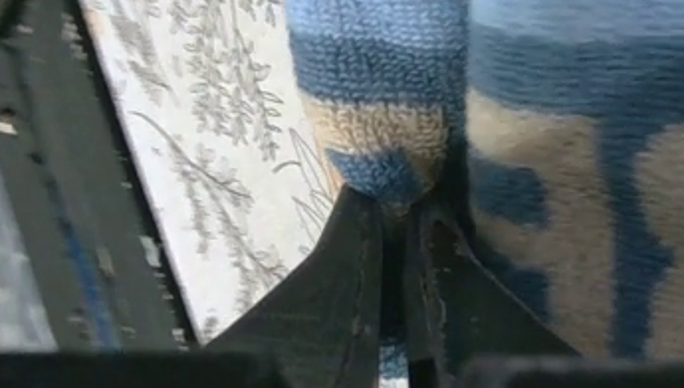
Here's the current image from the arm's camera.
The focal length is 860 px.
Which is the more distant of the spot at column 460, row 282 and the spot at column 78, row 189?
Answer: The spot at column 78, row 189, I'd say.
Please determine how far apart the spot at column 460, row 282 and the spot at column 169, row 10 are. Measure in mm.
Answer: Estimated: 161 millimetres.
How far off is the spot at column 330, row 97 from the spot at column 625, row 143? Measure in mm.
Answer: Straight line: 44 millimetres.
Let me know whether the spot at column 62, row 56 is farther from the camera than 200 millimetres.
Answer: Yes.
